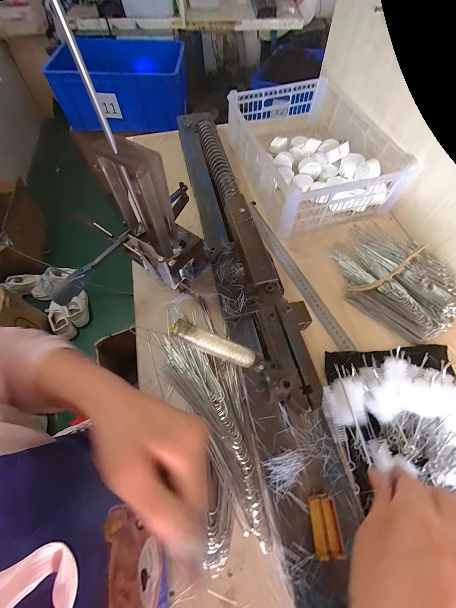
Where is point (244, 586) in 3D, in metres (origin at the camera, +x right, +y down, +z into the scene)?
(0.020, 0.335, 0.285)

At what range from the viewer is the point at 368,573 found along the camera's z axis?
144 millimetres

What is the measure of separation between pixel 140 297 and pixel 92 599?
37.5 cm

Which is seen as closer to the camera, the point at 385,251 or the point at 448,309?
the point at 448,309

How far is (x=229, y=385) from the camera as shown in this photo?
0.389 m

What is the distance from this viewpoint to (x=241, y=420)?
0.366 m

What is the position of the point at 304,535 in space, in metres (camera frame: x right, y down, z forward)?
(0.086, 0.261, 0.270)

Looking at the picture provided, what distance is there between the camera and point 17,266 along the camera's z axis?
1306 millimetres

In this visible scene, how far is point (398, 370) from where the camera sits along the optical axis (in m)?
0.298

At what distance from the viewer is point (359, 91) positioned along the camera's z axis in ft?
1.773

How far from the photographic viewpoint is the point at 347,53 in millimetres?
564

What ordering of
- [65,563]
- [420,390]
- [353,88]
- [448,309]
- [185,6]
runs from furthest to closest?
[185,6] → [353,88] → [448,309] → [420,390] → [65,563]

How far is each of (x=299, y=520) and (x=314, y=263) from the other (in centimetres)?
40.3

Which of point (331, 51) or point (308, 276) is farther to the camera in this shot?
point (331, 51)

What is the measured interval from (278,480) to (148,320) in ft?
1.045

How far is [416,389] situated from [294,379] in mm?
172

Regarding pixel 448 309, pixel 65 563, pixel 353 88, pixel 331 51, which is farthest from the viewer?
pixel 331 51

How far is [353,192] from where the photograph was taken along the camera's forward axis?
46.9cm

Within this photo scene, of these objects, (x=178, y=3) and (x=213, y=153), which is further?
(x=178, y=3)

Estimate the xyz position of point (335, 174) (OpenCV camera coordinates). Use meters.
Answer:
(0.257, -0.310, 0.575)

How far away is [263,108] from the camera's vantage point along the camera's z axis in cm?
63.8

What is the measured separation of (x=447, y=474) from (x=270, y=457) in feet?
0.700

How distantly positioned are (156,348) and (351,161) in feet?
1.936
